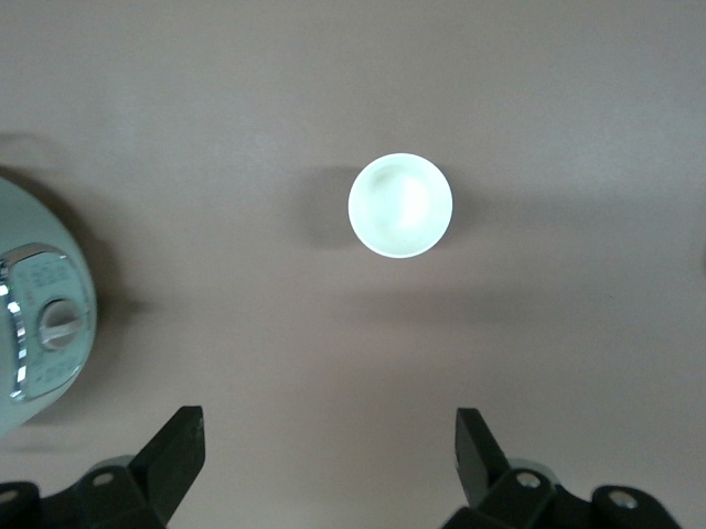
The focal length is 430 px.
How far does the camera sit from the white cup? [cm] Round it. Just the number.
39
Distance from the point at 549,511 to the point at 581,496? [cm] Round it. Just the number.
46
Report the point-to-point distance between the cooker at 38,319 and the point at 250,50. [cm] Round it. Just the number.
28
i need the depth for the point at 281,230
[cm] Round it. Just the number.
40
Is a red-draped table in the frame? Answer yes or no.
no
